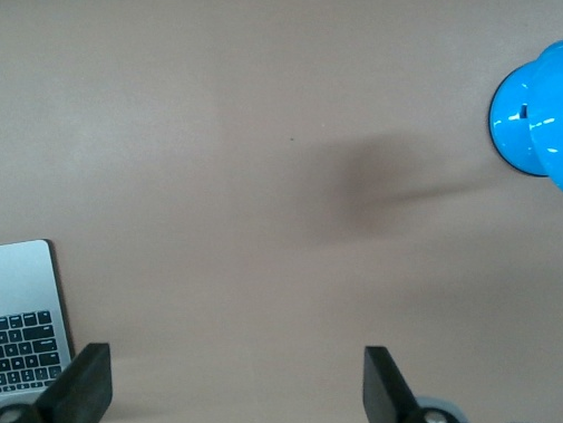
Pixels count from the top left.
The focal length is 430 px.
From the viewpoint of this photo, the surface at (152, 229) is 55 cm away.
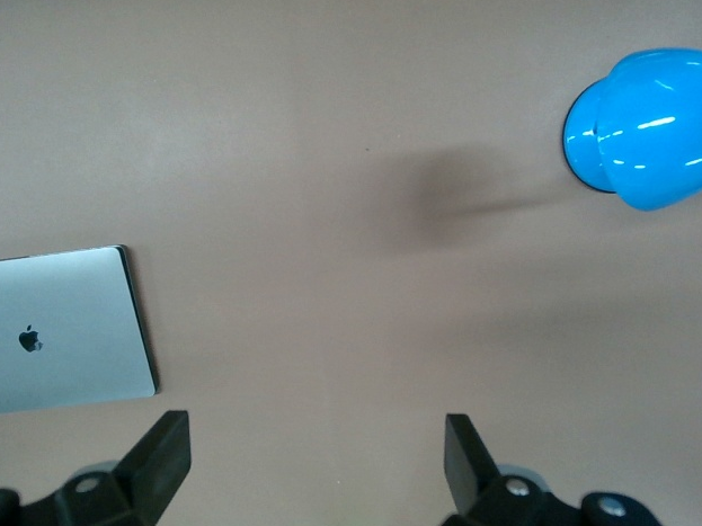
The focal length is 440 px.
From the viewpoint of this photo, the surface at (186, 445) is 15 cm away.
